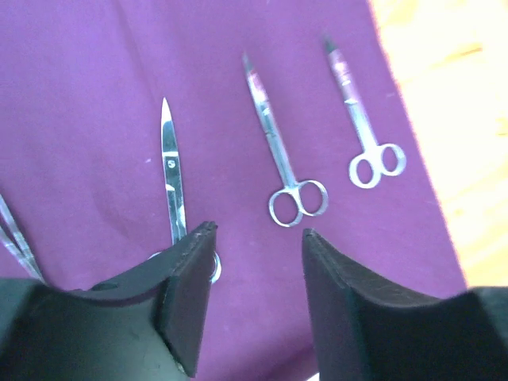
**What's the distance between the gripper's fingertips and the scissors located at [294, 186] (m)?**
About 0.103 metres.

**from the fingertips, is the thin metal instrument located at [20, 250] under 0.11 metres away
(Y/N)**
N.

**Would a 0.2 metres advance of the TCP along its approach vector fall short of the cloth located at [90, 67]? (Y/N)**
N.

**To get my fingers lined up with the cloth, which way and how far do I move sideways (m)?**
Left 0.118 metres.

